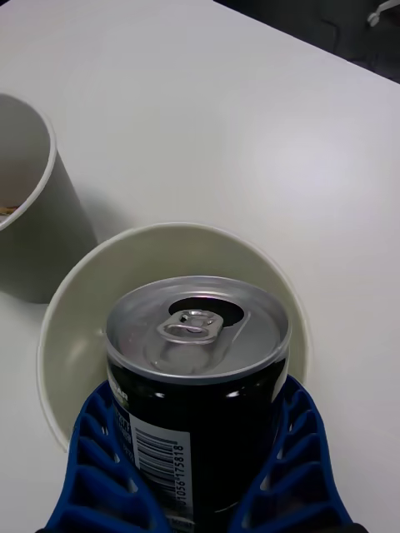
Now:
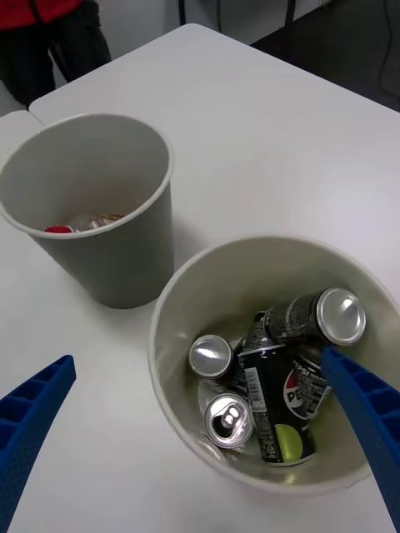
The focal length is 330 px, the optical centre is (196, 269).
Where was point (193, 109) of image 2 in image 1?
[102, 60]
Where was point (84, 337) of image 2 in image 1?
[10, 334]
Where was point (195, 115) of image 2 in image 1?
[105, 67]
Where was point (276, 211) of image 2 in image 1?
[199, 173]
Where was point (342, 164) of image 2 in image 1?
[265, 113]
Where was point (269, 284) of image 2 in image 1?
[180, 265]
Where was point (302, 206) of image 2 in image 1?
[226, 164]
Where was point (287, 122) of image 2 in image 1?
[206, 68]
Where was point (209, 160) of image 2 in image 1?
[125, 120]
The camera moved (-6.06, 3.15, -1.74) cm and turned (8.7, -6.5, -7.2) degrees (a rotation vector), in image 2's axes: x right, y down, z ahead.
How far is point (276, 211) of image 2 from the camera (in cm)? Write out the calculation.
In image 1: (199, 173)
Lens distortion: small
Corrected for the turn = (199, 173) rotated by (-8.7, 6.5, 7.2) degrees = (245, 228)
Shift in x = 245 - 276 = -31 px
Pixels from centre = 245 - 196 = 49 px
Depth = (focal length · move right - pixels from centre · move ahead) / shift = (330 · (-6.06) - 49 · (-1.74)) / (-31) = (-1999.8 - (-85.26)) / (-31) = -1914.54 / (-31) = 61.8 cm
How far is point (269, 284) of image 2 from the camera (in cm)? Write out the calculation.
In image 1: (180, 265)
Lens distortion: small
Corrected for the turn = (180, 265) rotated by (-8.7, 6.5, 7.2) degrees = (215, 316)
Shift in x = 215 - 269 = -54 px
Pixels from centre = 215 - 196 = 19 px
Depth = (focal length · move right - pixels from centre · move ahead) / shift = (330 · (-6.06) - 19 · (-1.74)) / (-54) = (-1999.8 - (-33.06)) / (-54) = -1966.74 / (-54) = 36.4 cm
